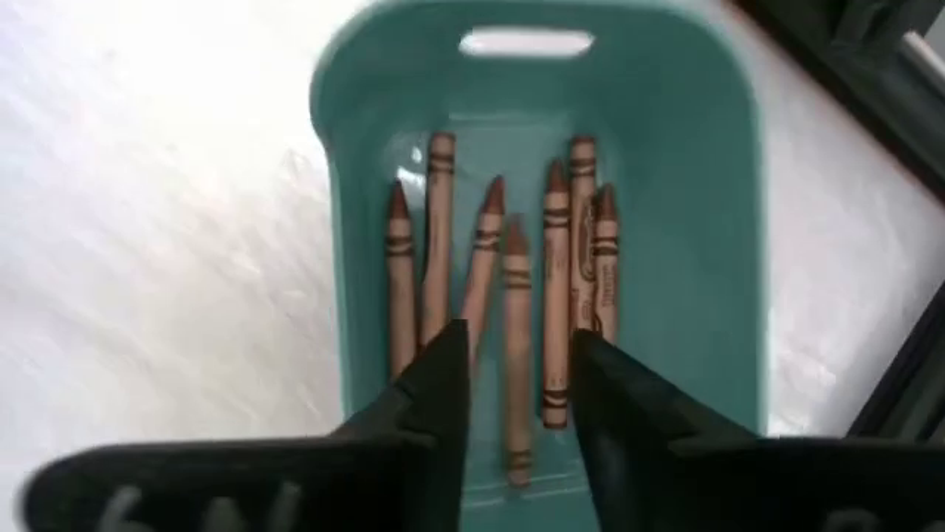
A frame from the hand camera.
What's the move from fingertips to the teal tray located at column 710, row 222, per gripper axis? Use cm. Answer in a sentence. Along the gripper's own axes, the teal tray located at column 710, row 222 is offset from the fingertips by 5.0 cm right, 2.3 cm up and 2.5 cm forward.
